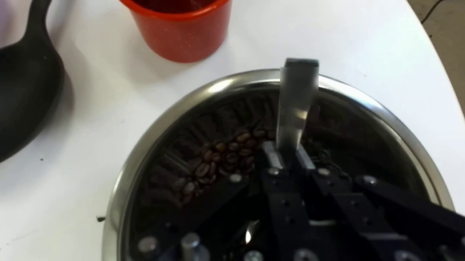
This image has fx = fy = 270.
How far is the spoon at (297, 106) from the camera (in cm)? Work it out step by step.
Physical span: about 5.1 cm
Edge pixels: (295, 150), (300, 58)
Span in the image = sqrt((300 - 295)^2 + (150 - 58)^2) = 92 px
Distance = focal length * physical span / span in the image = 270 * 5.1 / 92 = 15.0 cm
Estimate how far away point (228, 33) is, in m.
0.26
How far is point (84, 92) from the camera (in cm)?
23.6
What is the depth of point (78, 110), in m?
0.23
